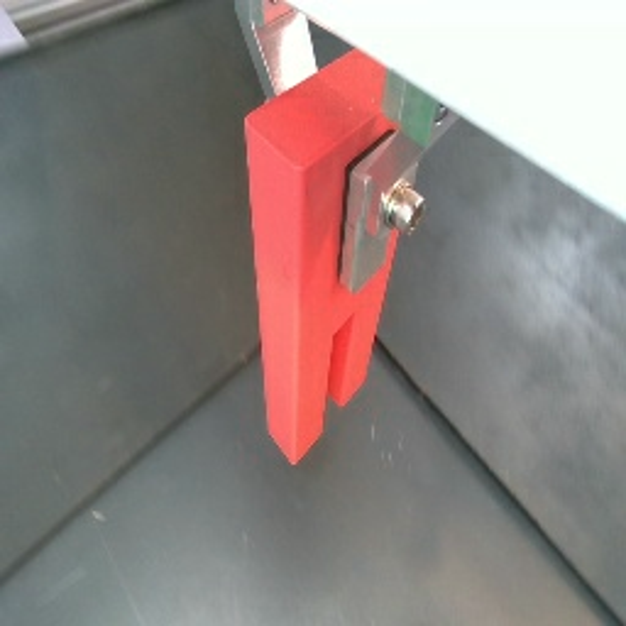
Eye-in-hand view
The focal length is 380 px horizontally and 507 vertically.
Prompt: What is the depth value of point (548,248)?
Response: Maybe 30.1 centimeters.

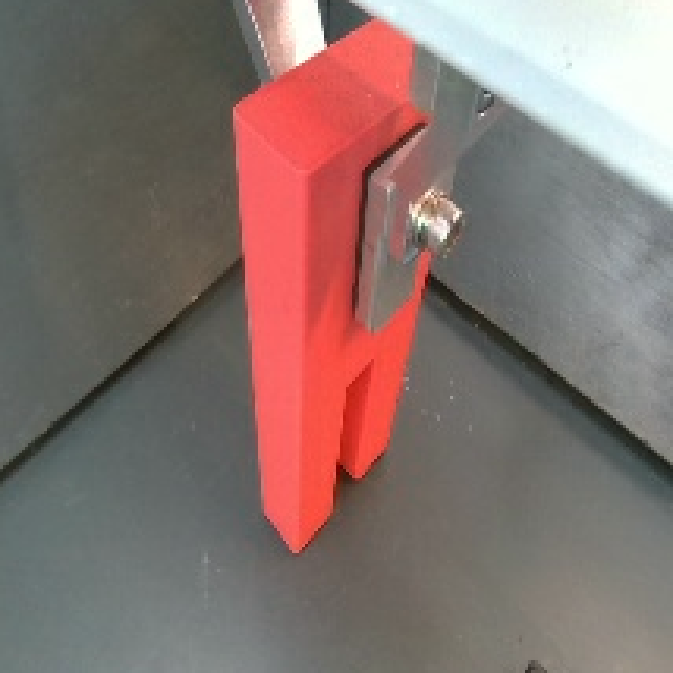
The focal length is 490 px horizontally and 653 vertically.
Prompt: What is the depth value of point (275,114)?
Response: Maybe 12.5 centimeters.

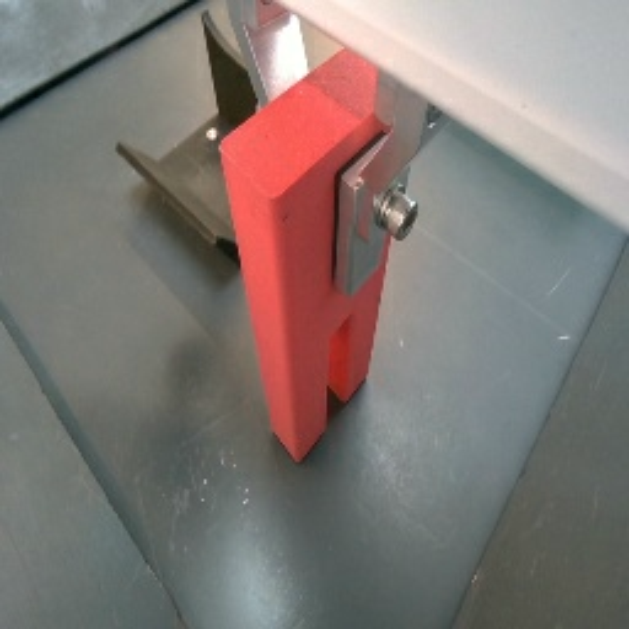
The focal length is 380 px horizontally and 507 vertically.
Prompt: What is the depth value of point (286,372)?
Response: Maybe 15.9 centimeters.

